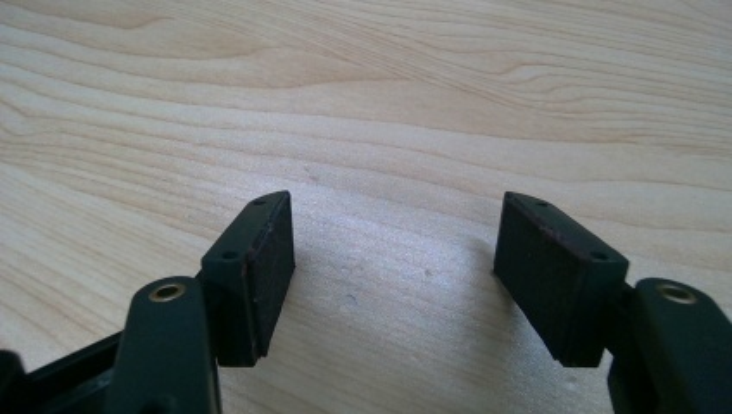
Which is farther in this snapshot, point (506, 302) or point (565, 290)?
point (506, 302)

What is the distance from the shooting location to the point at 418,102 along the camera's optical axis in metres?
0.14

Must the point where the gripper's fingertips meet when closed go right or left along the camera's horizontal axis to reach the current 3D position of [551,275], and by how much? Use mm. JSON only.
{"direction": "right", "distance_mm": 27}

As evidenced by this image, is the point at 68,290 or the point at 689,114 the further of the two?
the point at 689,114

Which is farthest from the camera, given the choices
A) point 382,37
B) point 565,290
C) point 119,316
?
point 382,37

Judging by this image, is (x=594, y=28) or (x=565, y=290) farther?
(x=594, y=28)

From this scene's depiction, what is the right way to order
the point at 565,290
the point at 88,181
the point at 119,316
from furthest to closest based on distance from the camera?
the point at 88,181 → the point at 119,316 → the point at 565,290

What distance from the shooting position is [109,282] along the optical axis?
0.340ft

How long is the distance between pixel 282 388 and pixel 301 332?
0.54 inches

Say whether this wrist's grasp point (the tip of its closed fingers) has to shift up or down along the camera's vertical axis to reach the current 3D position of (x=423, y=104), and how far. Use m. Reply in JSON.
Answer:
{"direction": "up", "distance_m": 0.043}

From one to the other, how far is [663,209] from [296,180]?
11.4 cm

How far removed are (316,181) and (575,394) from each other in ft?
0.29

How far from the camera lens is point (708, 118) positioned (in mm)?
133

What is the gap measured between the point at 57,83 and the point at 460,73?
0.15m

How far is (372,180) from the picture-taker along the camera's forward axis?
4.70 inches

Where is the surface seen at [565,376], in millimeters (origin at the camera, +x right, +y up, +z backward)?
(49, -42, -91)

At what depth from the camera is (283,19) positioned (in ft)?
0.52

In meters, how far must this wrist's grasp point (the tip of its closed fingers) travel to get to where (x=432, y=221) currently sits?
0.01

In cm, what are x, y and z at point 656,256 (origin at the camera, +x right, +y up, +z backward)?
(8.4, -1.4, -10.7)

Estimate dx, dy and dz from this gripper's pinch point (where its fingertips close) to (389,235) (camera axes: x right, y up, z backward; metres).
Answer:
(-0.002, -0.002, 0.002)

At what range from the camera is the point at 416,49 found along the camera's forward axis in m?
0.15

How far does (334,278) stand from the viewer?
0.10 m

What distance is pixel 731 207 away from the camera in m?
0.12

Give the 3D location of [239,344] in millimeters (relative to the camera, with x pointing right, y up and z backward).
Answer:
(-22, -24, -65)

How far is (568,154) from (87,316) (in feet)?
0.50

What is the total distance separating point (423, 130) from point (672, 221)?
3.18 inches

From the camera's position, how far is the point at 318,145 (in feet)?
0.41
